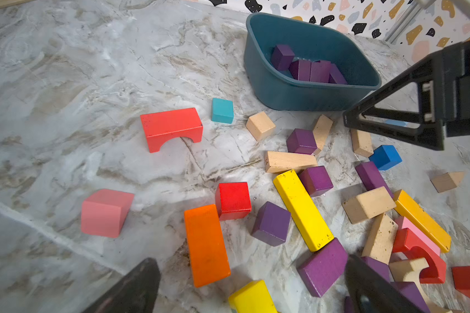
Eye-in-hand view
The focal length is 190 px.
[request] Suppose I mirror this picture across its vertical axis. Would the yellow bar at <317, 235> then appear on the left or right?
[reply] left
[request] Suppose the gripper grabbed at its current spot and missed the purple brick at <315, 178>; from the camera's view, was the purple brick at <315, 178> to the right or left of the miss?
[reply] right
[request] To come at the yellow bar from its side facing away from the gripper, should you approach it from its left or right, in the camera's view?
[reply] right
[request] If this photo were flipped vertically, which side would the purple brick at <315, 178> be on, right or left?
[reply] right
